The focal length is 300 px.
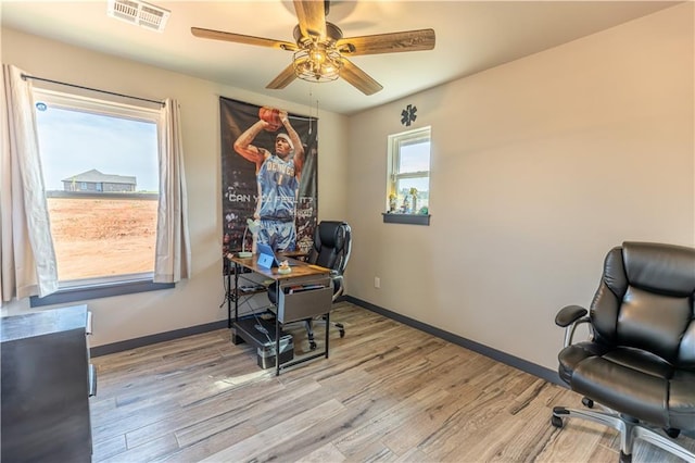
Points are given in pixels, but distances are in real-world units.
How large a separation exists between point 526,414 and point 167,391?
7.88 feet

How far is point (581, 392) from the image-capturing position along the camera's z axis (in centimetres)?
156

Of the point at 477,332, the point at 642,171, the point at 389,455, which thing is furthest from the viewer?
the point at 477,332

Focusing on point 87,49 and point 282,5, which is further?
point 87,49

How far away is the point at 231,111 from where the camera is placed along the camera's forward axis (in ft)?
10.2

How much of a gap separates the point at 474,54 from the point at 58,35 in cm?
310

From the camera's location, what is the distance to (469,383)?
2289 mm

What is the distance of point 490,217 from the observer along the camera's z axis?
2672 mm

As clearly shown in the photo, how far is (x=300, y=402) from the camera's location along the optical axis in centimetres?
203

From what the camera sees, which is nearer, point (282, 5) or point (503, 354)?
point (282, 5)

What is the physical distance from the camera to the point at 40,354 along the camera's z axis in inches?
45.2

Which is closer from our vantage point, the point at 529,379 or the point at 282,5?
the point at 282,5

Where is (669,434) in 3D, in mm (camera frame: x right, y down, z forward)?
(1846, 1161, 1738)

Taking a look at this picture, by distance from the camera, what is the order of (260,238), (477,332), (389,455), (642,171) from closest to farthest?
(389,455)
(642,171)
(477,332)
(260,238)

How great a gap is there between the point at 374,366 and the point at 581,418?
137 centimetres

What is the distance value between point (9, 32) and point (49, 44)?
8.0 inches

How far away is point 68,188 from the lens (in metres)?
2.44

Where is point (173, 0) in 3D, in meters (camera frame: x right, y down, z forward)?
(-1.04, -1.37, 1.80)

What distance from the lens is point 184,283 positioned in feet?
9.70

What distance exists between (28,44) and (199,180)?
145cm

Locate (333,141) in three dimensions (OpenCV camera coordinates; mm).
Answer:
(-180, -1189, 4023)

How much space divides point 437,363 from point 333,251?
1.41 meters

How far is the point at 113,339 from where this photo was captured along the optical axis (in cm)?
262
